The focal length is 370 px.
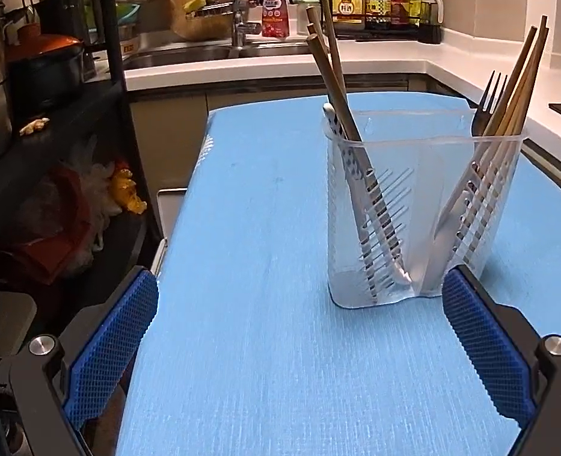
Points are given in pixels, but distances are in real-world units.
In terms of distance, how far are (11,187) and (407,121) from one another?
0.480m

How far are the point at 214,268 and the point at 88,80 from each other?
31.59 inches

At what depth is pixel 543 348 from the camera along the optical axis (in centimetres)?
6.7

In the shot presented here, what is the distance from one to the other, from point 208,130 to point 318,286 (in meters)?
0.416

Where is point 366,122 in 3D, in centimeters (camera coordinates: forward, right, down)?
(26.0, 6.3, -7.7)

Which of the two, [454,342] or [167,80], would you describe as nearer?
[454,342]

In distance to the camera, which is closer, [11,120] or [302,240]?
[302,240]

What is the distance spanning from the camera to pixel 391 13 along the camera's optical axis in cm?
113.2

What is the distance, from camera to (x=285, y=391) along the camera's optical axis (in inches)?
9.74

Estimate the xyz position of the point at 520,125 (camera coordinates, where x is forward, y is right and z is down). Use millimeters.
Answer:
(222, 176, -69)

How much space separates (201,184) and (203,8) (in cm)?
88.0

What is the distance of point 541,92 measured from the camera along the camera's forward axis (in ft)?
2.045

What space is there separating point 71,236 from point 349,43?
3.293 feet

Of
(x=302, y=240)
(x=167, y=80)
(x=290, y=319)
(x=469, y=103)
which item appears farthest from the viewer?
(x=167, y=80)

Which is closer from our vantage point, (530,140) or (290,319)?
(290,319)

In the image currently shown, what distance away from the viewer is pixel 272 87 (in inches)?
34.75

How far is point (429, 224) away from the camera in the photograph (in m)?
0.260

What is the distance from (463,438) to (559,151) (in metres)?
0.469

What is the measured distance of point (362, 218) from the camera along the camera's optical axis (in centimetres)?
25.6

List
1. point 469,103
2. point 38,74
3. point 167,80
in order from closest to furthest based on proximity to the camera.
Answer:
point 38,74, point 469,103, point 167,80

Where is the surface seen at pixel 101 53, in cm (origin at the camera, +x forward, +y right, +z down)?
(93.3, -55.5, -50.0)

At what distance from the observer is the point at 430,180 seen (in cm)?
23.6

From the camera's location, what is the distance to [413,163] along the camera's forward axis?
22.7cm
